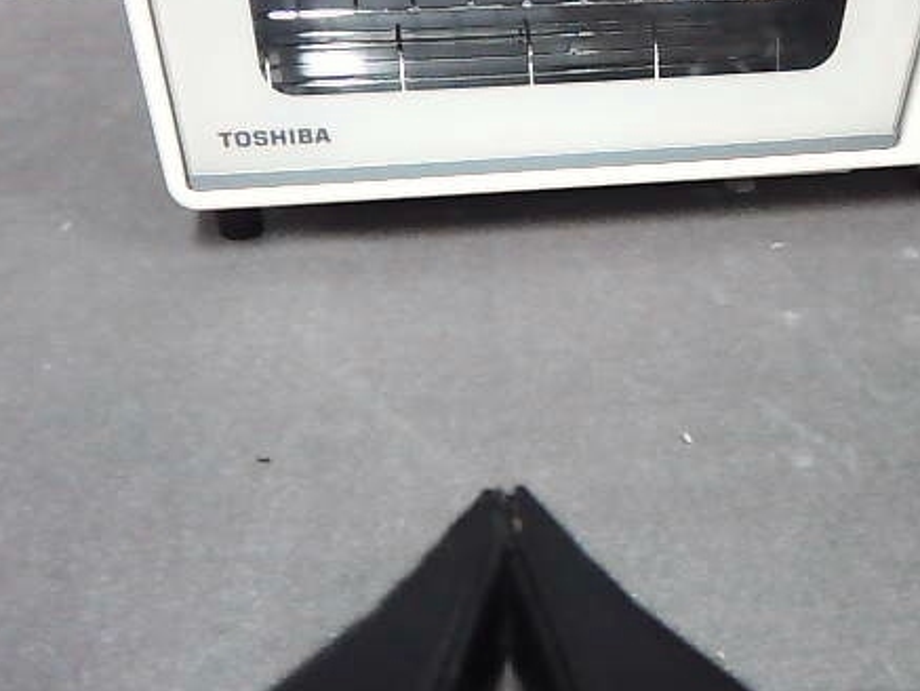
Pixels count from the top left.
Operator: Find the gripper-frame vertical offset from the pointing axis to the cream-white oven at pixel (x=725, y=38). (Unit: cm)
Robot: Up by 4.5 centimetres
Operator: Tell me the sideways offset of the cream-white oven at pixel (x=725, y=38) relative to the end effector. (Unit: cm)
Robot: Right by 8.5 centimetres
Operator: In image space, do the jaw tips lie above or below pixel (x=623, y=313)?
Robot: Below
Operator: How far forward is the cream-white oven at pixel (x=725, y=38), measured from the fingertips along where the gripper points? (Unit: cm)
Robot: 28.3 centimetres
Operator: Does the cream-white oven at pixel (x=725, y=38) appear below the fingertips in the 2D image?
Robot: No
